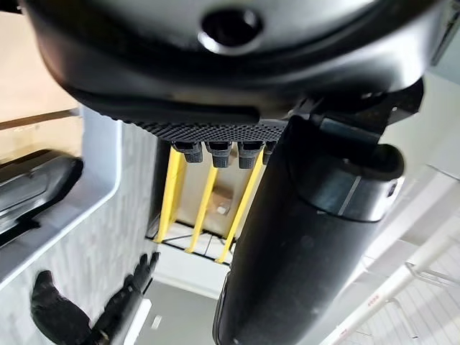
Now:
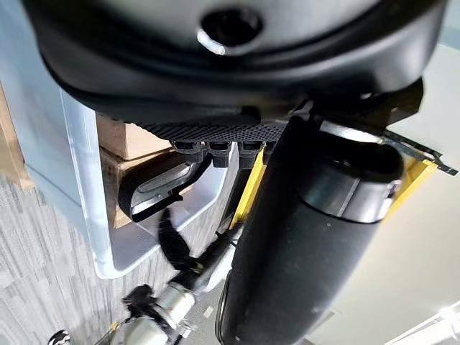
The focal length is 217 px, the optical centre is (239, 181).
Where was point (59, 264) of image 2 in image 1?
out of view
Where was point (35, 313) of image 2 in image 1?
out of view
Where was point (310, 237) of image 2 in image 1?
on the gripper
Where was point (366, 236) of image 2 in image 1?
on the gripper
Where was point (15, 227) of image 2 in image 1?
out of view
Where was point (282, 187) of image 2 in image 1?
on the gripper
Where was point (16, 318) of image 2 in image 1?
out of view
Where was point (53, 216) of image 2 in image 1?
out of view
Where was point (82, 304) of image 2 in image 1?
out of view
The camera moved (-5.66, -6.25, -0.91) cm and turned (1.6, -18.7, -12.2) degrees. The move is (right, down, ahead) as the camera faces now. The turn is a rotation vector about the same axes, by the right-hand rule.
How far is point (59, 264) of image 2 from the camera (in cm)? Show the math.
In image 1: out of view, so can't triangulate
Estimated depth ≈ 85.0 cm
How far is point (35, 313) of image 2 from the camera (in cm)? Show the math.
In image 1: out of view, so can't triangulate
Estimated depth ≈ 86.8 cm
